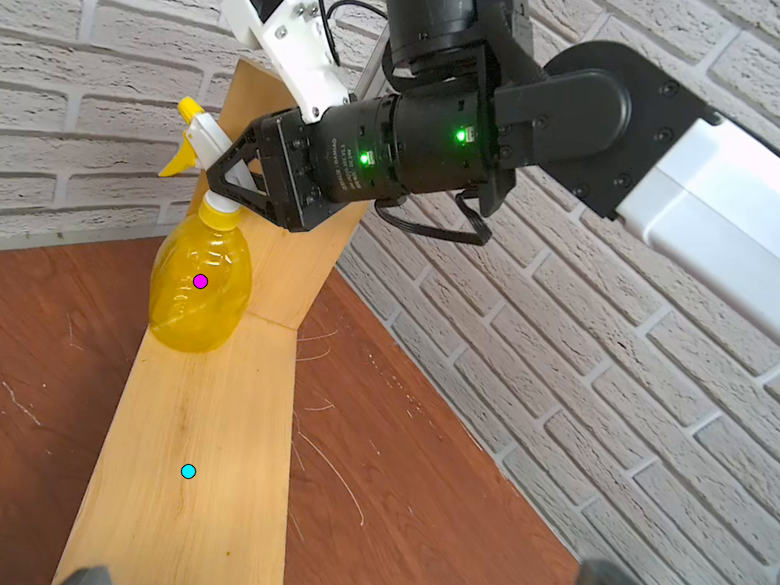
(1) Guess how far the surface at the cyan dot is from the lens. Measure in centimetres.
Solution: 39cm
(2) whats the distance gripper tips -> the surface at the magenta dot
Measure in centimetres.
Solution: 35cm
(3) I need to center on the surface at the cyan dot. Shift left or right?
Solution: left
